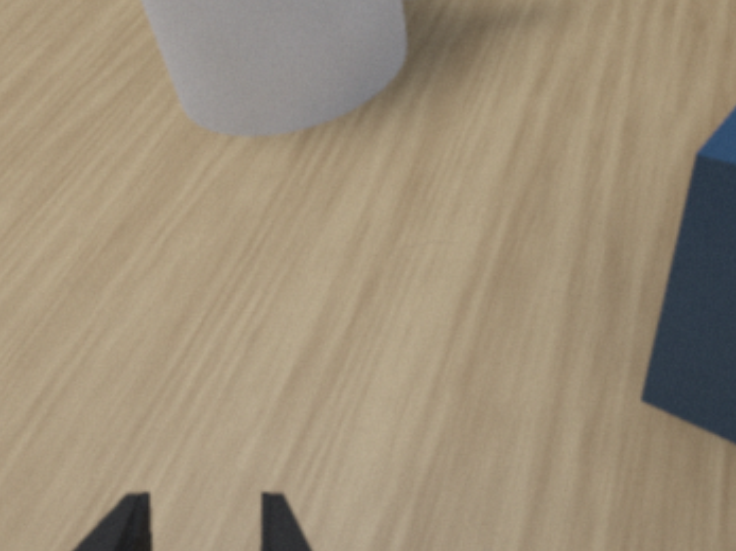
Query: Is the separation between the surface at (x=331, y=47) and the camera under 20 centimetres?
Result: No
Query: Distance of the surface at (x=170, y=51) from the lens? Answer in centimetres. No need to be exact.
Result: About 25 centimetres
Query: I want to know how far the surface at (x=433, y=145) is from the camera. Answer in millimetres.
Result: About 233 millimetres
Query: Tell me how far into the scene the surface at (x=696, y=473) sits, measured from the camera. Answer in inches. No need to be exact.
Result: About 6 inches
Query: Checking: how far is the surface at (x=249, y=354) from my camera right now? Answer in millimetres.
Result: About 184 millimetres
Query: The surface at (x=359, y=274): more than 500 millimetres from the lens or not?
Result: No
